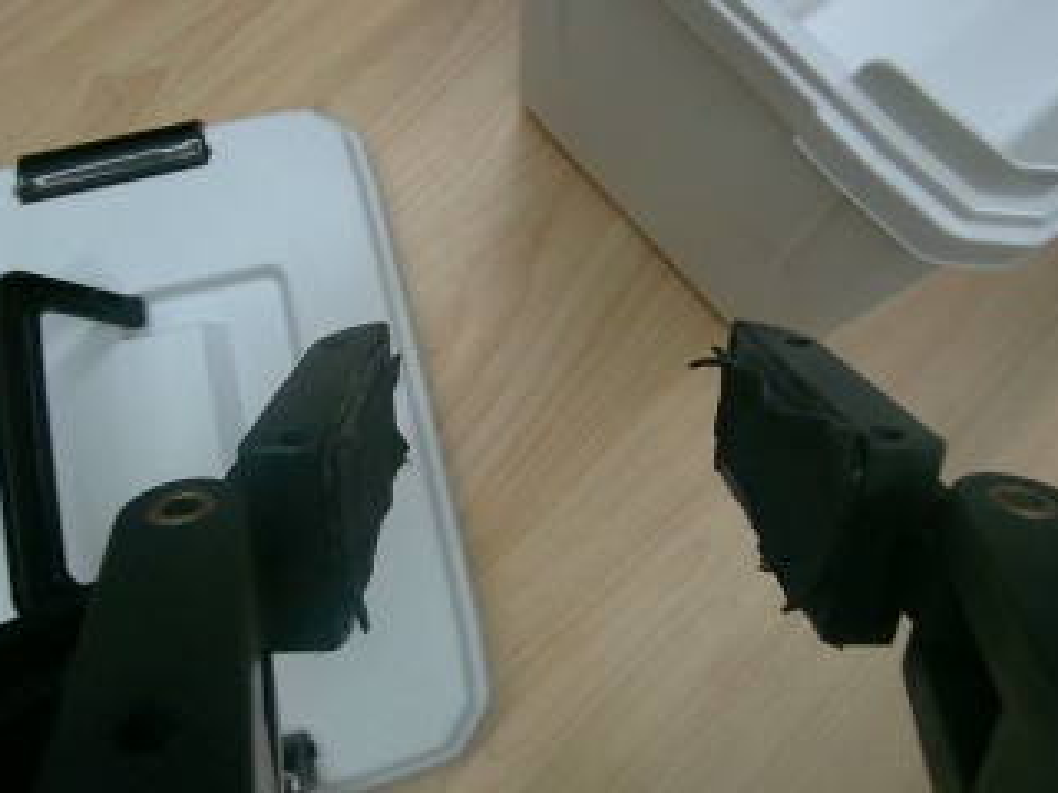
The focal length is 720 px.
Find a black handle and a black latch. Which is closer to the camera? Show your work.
Black handle: at (18, 447), depth ~ 17.8 cm
Black latch: at (110, 156), depth ~ 25.9 cm
Depths: 17.8 < 25.9
Answer: black handle
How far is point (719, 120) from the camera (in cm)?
19.2
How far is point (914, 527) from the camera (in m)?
0.08
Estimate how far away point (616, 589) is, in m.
0.25
